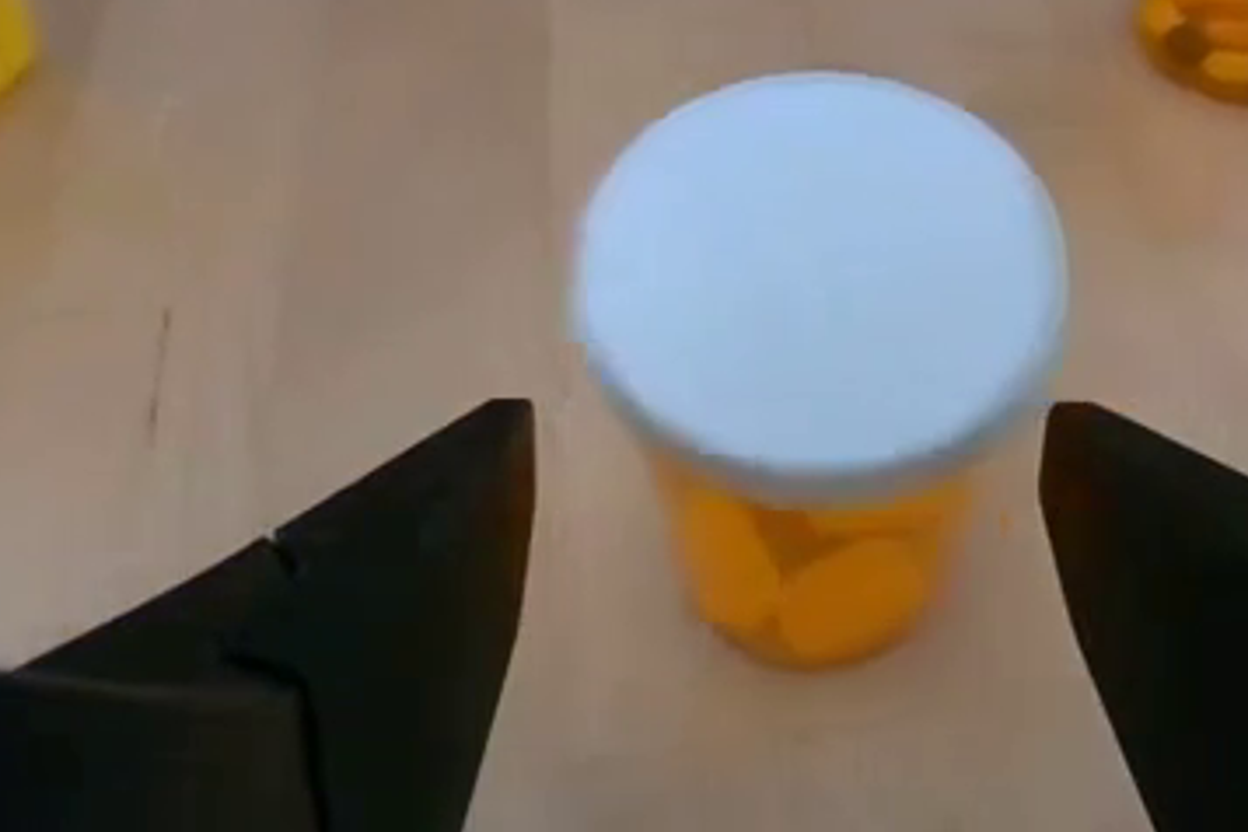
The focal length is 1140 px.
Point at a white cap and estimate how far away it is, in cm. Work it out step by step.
Location: (819, 267)
Opposite edges: (575, 290), (1064, 290)
Apparent size = 1064 - 575 = 489 px
Physical size ≈ 4.3 cm
Depth = focal length · physical size / apparent size = 1140 · 4.3 / 489 = 10.0 cm
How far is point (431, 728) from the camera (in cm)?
7.8
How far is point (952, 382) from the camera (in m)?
0.09
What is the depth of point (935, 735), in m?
0.14
